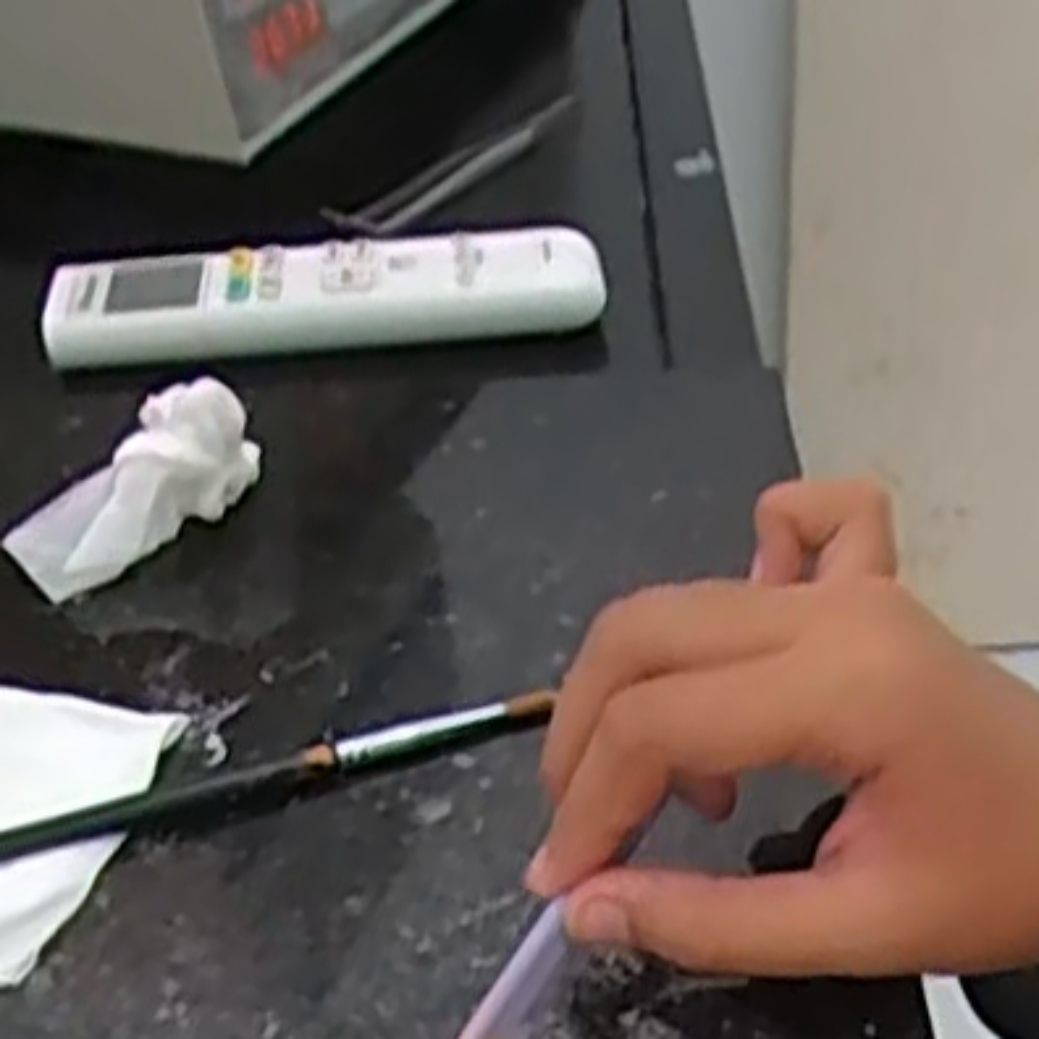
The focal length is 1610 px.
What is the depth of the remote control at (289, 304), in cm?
53.8
